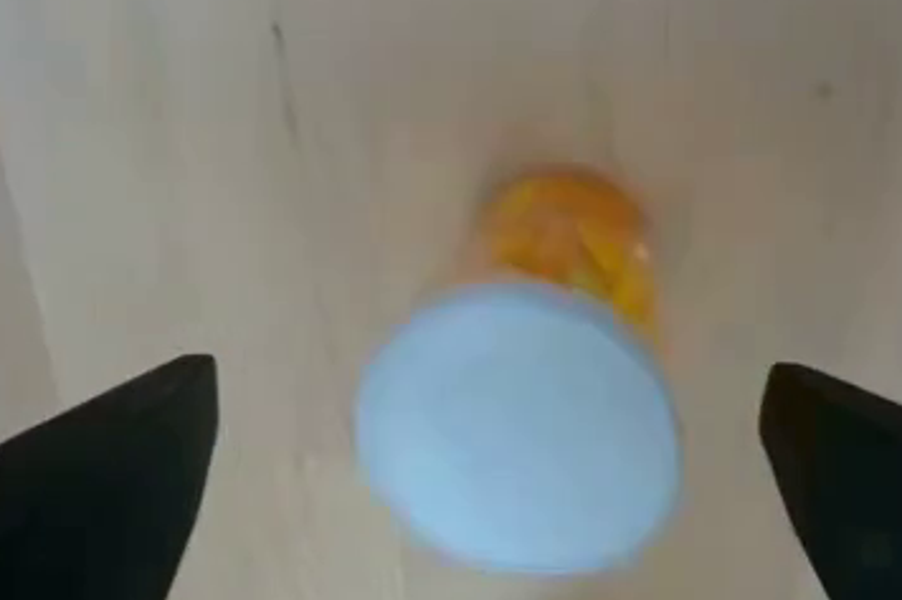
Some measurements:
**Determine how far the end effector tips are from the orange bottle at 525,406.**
0.2 in.

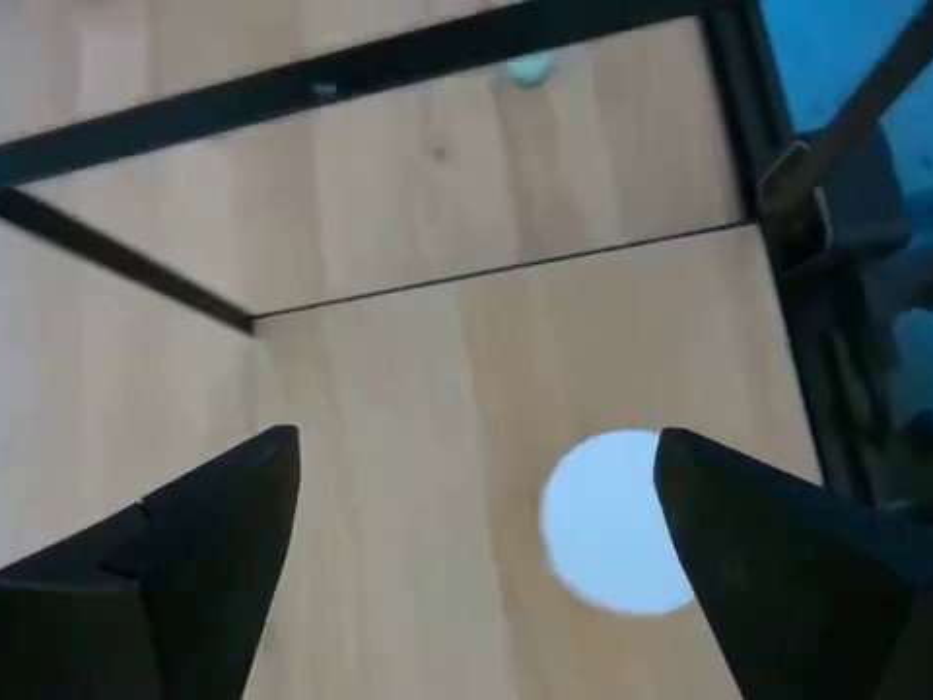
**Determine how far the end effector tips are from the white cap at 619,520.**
2.6 in.

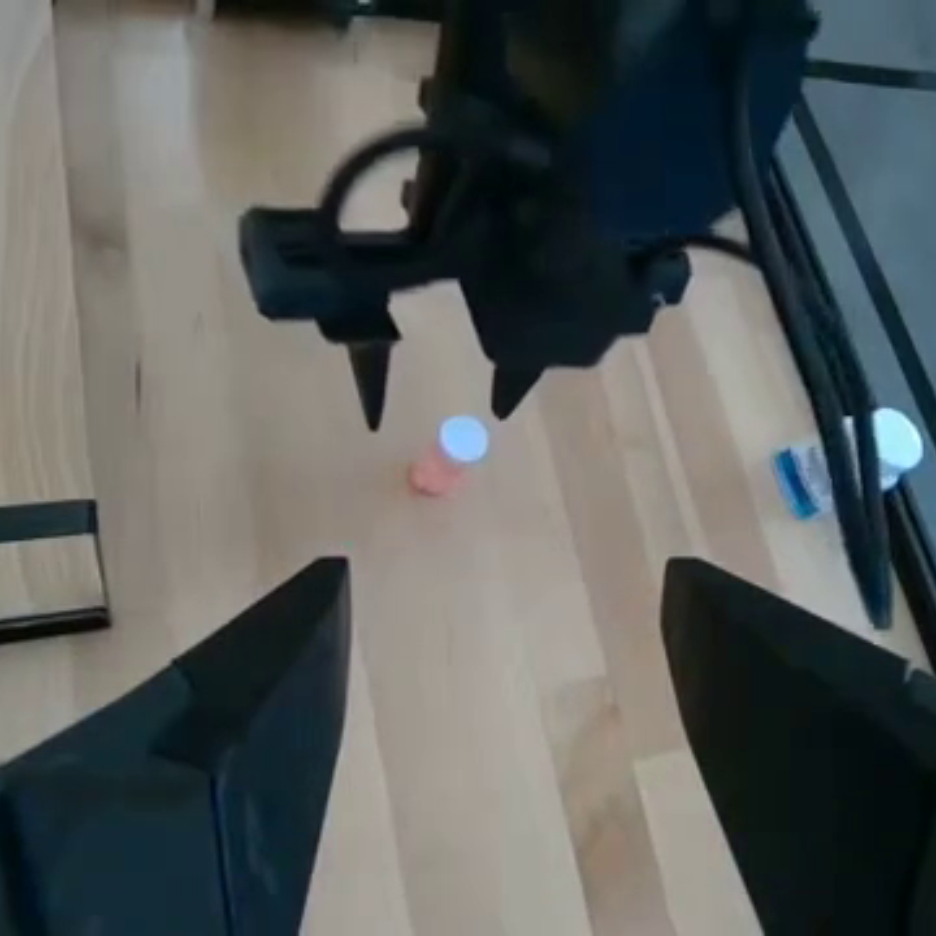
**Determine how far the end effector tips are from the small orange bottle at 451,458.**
12.9 in.

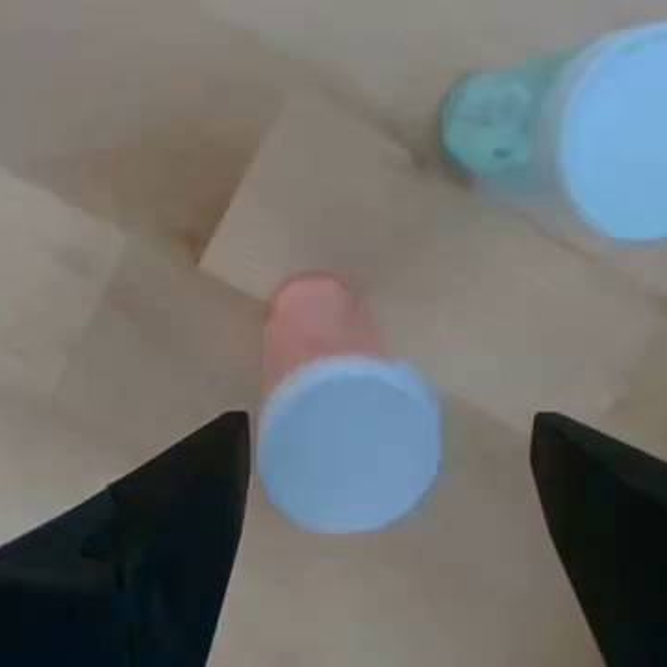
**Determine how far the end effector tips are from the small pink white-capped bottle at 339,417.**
1.2 in.

